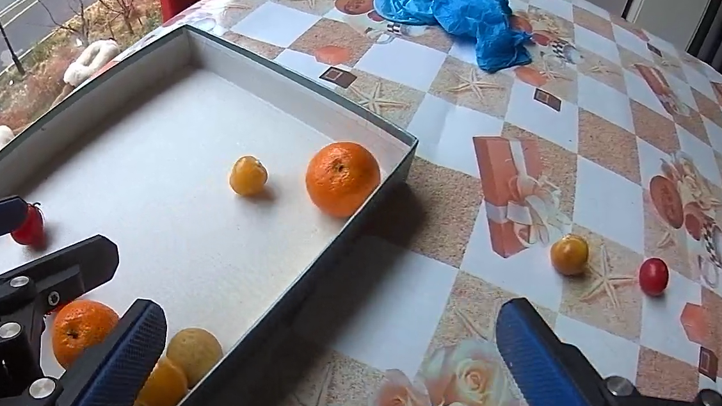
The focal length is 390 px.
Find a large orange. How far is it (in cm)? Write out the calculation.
Position in the image: (344, 173)
Edges: (316, 205), (365, 148)
Apparent span = sqrt((365 - 316)^2 + (205 - 148)^2) = 75 px
Actual span ≈ 4.0 cm
Distance = focal length * actual span / apparent span = 390 * 4.0 / 75 = 20.8 cm
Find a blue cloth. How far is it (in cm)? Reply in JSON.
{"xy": [472, 11], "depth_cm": 32.3}
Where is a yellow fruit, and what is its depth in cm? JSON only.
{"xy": [195, 350], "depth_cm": 14.8}
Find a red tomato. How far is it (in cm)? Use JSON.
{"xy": [653, 275], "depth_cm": 17.6}
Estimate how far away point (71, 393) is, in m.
0.06
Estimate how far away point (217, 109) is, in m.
0.27
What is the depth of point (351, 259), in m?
0.20
